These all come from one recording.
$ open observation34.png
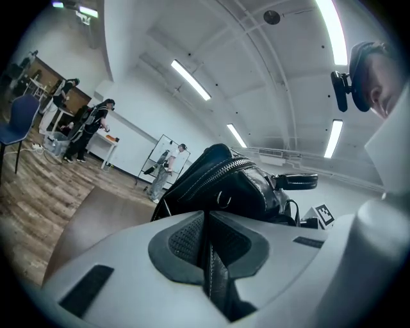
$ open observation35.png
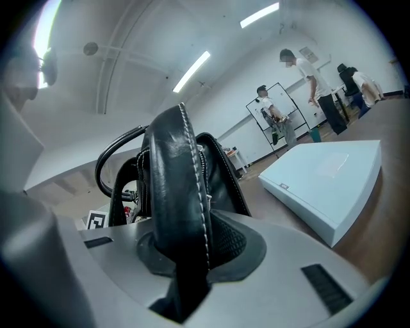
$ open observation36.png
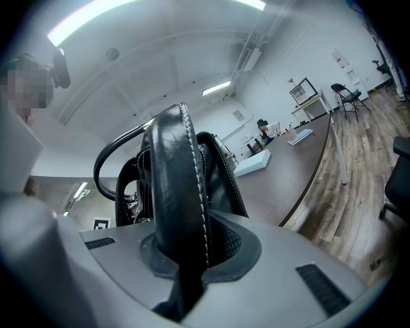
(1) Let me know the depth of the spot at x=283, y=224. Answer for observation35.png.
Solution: 0.16 metres
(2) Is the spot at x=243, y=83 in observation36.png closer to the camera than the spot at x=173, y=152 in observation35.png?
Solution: no
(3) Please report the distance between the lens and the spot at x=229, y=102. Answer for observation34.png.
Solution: 2.62 metres
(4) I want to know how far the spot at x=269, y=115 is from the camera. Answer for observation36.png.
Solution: 3.59 metres
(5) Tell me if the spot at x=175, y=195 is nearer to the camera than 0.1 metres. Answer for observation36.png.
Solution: yes
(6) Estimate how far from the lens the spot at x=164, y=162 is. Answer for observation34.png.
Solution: 2.33 metres
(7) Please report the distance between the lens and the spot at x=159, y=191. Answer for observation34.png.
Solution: 2.28 metres
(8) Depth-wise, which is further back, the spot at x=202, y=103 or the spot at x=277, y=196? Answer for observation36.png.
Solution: the spot at x=202, y=103
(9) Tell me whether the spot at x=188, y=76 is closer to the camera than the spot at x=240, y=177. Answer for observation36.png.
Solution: no
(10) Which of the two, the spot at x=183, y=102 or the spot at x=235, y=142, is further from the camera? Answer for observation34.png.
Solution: the spot at x=235, y=142
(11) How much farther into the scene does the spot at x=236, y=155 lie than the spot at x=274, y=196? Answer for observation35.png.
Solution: 2.71 metres
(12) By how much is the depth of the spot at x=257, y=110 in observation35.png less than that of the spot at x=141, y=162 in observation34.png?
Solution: 0.41 metres
